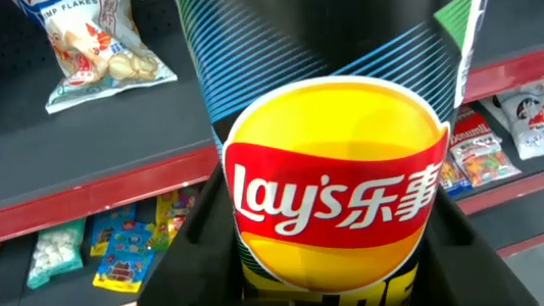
the depth at pixel <138, 17> in mm? Just the number.
573

In terms of distance from the camera, does pixel <51, 206> exceed pixel <435, 244>? Write 1 for yes and 0 for no.
1

Work out how far pixel <410, 80> is from the camera's viewpoint. Give it in mm. Just the number.
46

